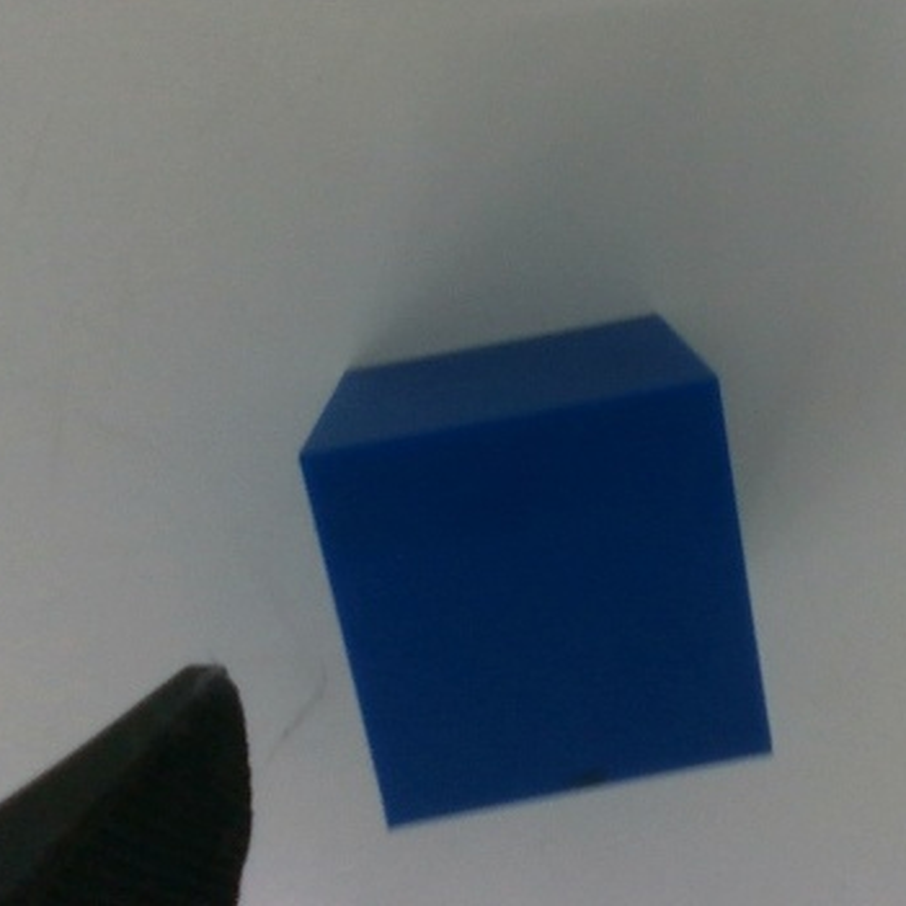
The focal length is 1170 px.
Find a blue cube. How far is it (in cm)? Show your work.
Location: (517, 465)
Opposite edges: (337, 605), (737, 526)
Size in pixels = sqrt((737 - 337)^2 + (605 - 526)^2) = 408 px
Physical size ≈ 5.0 cm
Depth = focal length * physical size / size in pixels = 1170 * 5.0 / 408 = 14.3 cm
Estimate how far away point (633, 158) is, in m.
0.178
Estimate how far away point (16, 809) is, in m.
0.087
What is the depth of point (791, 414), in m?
0.191
